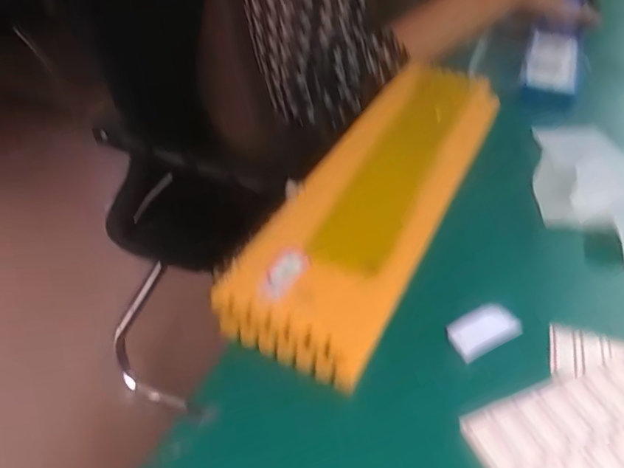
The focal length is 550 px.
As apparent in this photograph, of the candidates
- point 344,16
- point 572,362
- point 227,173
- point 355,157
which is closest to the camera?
point 572,362

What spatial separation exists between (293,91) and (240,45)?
20.7cm

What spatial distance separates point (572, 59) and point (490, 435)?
0.477 meters

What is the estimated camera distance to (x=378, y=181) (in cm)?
37.0

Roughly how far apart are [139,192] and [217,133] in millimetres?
178

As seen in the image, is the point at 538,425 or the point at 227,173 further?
the point at 227,173

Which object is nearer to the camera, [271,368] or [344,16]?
[271,368]

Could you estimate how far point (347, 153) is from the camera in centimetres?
40.2

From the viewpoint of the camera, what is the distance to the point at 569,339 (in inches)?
12.41

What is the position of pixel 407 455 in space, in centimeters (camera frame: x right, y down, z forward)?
(5.1, 11.9, 29.6)

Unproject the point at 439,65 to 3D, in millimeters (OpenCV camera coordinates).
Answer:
(127, -167, 544)

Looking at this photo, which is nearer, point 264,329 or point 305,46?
point 264,329

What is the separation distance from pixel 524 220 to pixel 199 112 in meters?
0.607

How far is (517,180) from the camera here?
429mm

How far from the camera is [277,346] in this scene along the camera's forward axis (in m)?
0.292

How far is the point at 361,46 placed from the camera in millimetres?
546

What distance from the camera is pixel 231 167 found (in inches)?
29.60

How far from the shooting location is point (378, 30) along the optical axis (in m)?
0.543

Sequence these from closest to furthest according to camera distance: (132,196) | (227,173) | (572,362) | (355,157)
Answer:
(572,362) → (355,157) → (227,173) → (132,196)

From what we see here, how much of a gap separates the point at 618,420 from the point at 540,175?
0.199 metres

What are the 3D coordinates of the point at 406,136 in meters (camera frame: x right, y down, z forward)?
(0.072, -0.074, 0.417)

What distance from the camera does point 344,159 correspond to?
0.397 meters

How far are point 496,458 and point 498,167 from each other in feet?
0.828
